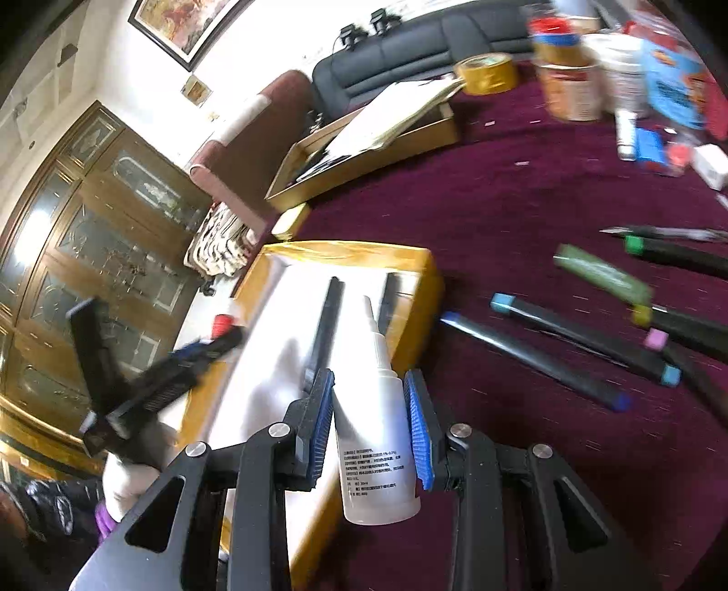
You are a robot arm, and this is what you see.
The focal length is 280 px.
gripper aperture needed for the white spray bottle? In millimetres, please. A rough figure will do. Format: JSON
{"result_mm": 28}
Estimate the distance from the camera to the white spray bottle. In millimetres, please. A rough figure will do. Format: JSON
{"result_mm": 88}
